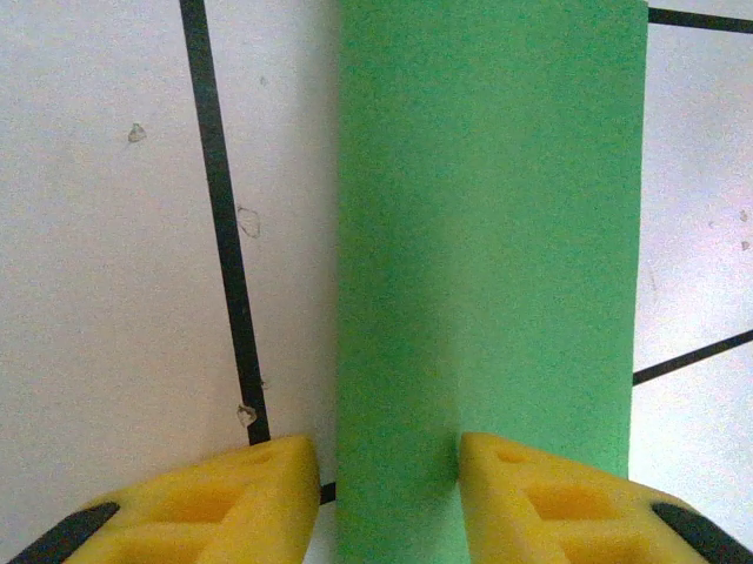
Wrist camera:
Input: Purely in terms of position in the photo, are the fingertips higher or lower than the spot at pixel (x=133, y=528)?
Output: higher
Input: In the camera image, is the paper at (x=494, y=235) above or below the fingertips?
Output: above
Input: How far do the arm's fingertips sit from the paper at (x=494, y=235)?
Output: 51 millimetres
